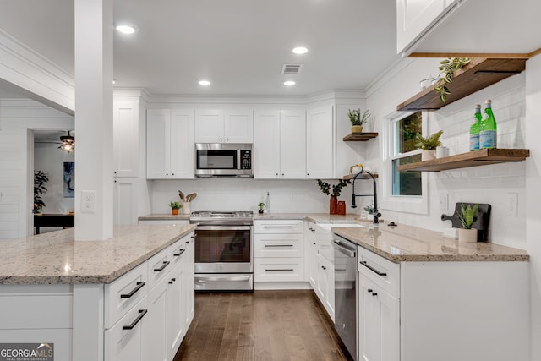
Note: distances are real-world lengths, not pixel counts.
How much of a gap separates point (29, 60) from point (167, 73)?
128 centimetres

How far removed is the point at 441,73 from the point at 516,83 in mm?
591

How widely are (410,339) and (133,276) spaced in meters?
1.30

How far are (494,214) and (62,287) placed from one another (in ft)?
7.35

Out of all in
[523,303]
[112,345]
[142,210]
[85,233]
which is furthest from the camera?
[142,210]

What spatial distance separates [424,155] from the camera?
8.17 feet

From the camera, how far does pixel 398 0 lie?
1.62 metres

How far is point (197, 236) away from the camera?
4324 mm

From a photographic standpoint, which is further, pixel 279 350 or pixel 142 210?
pixel 142 210

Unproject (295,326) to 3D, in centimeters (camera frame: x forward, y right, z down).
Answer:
(321, 23, 132)

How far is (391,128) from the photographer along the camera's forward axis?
12.9 ft

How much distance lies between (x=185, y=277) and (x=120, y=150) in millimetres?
2394

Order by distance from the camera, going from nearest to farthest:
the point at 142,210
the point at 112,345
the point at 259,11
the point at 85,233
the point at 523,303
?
the point at 112,345 → the point at 523,303 → the point at 85,233 → the point at 259,11 → the point at 142,210

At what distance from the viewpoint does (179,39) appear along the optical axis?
301 centimetres

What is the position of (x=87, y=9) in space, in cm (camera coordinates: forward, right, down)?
(215, -111, -103)

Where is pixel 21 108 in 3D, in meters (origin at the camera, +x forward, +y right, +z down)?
(4.85, -3.41, -0.98)

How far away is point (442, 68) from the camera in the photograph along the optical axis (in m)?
2.12

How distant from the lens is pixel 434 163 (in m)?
2.22

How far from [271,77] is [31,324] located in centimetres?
335

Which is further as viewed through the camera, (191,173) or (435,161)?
(191,173)

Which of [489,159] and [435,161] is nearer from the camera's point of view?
[489,159]

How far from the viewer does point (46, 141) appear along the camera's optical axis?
26.1 feet

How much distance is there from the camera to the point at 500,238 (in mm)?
2041
